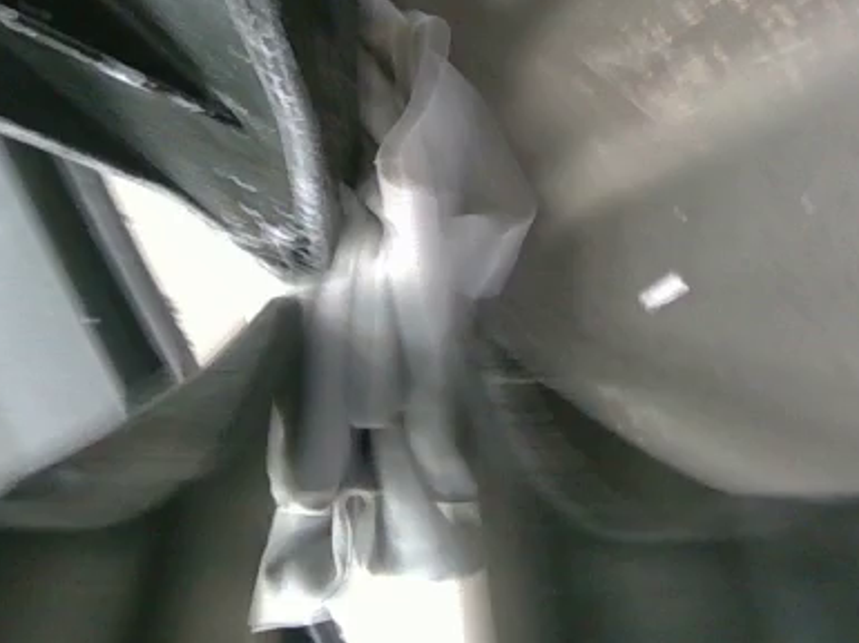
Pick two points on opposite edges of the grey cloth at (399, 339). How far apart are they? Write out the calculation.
Physical size ≈ 8.2 cm
Endpoints: (362, 569), (448, 42)
Size in pixels = √((448 - 362)² + (569 - 42)²) = 534 px
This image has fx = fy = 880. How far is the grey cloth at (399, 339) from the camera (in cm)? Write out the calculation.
Distance from the camera = focal length × physical size / size in pixels = 880 × 8.2 / 534 = 13.5 cm
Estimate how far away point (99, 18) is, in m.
0.104
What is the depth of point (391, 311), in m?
0.130
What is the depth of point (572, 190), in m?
0.133
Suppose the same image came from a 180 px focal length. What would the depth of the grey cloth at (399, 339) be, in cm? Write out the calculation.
Distance from the camera = focal length × physical size / size in pixels = 180 × 8.2 / 534 = 2.8 cm
